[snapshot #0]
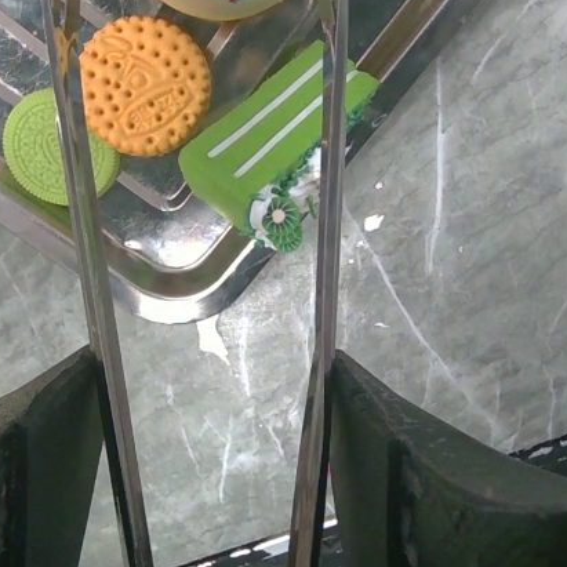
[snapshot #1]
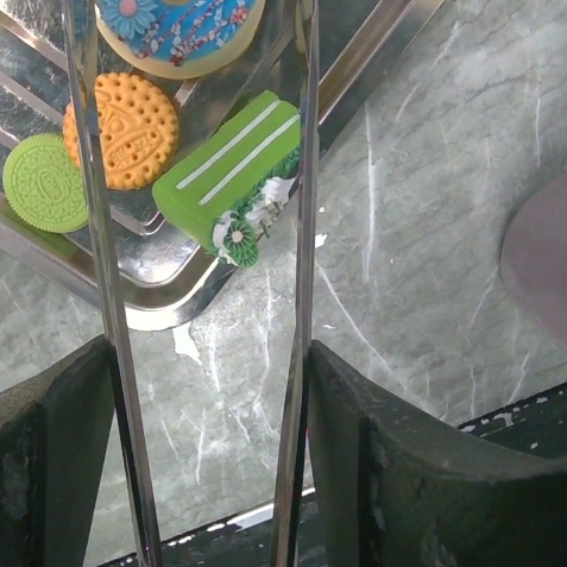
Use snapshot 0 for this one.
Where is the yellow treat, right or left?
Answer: left
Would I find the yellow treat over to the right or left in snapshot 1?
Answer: left
